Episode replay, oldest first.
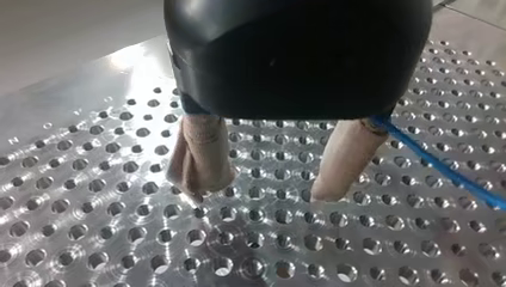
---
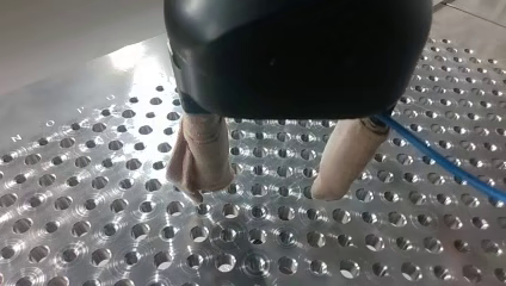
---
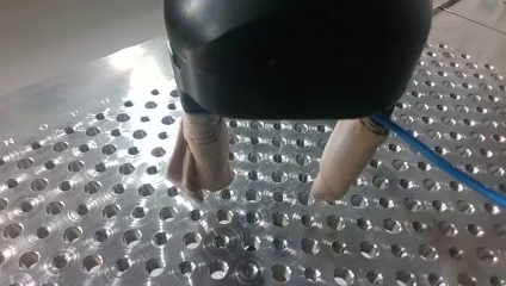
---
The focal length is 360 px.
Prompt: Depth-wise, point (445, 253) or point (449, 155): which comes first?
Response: point (445, 253)

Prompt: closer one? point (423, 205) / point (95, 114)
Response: point (423, 205)

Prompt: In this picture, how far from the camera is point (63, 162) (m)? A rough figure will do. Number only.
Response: 0.20

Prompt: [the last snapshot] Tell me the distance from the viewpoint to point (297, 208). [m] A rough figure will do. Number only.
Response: 0.19

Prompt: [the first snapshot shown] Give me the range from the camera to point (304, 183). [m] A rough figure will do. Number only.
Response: 0.20

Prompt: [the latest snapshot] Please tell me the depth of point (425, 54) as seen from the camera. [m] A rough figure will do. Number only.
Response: 0.30

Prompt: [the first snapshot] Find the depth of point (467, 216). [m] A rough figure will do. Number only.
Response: 0.19

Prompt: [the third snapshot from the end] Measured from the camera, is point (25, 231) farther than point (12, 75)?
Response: no

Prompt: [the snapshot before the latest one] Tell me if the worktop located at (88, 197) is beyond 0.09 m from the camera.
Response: yes

